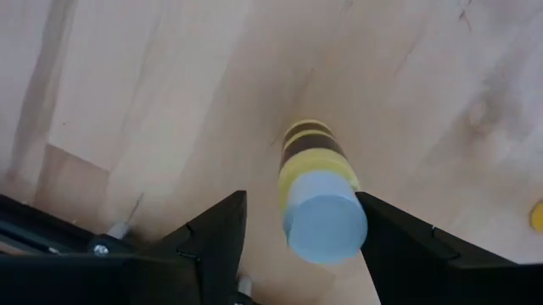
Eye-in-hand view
Query: How far apart sideways are the gripper tips and the white cap, and in what direction?
Result: About 0.6 cm right, I think.
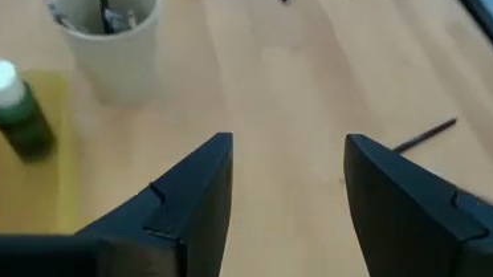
Query: How far apart sideways are the gripper tips and the yellow tray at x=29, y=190, and in what direction?
Result: About 18.8 cm left, I think.
